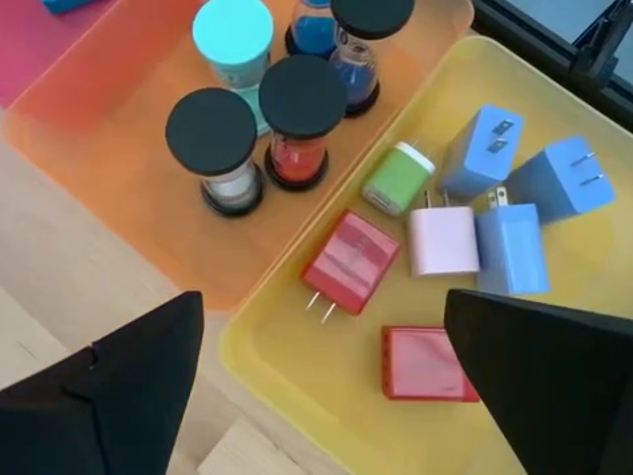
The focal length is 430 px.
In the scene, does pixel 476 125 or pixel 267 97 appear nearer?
pixel 267 97

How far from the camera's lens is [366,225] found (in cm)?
28.6

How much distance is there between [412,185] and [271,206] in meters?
0.100

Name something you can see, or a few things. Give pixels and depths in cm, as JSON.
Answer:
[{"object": "yellow tray", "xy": [611, 157], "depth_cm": 28.7}, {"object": "orange tray", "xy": [65, 112], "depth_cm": 28.1}]

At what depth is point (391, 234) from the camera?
311 millimetres

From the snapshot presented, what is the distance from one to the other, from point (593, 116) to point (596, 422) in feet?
0.859

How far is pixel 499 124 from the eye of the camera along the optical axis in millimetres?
269

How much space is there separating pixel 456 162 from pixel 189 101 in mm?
171

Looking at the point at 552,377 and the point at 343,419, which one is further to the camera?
the point at 343,419

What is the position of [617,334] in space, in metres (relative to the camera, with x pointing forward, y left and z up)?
(0.067, -0.045, -0.014)

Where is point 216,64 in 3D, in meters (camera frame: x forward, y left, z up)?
(0.231, 0.055, 0.094)

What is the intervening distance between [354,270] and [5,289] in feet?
0.803

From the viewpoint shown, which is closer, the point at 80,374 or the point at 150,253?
the point at 80,374

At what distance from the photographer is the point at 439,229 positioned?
11.33 inches

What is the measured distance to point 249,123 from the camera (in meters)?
0.218

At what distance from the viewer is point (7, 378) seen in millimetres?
280

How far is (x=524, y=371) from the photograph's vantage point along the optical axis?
0.080 m

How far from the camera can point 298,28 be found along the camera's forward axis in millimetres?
316
